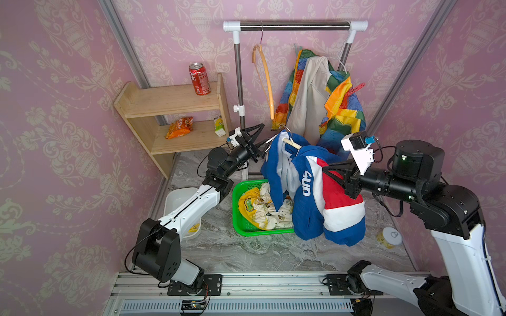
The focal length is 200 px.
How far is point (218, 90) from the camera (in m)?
0.754
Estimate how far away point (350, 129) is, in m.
0.713
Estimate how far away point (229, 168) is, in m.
0.604
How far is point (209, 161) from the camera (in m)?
0.561
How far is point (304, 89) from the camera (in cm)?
81.3
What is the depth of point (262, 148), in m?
1.227
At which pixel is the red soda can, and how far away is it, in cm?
(200, 81), 76.8 cm
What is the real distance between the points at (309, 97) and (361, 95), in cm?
32.7
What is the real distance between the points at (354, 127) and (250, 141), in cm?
37.8
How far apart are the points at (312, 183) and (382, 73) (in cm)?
70.4
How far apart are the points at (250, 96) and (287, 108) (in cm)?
19.9
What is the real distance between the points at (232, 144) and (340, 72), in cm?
46.1
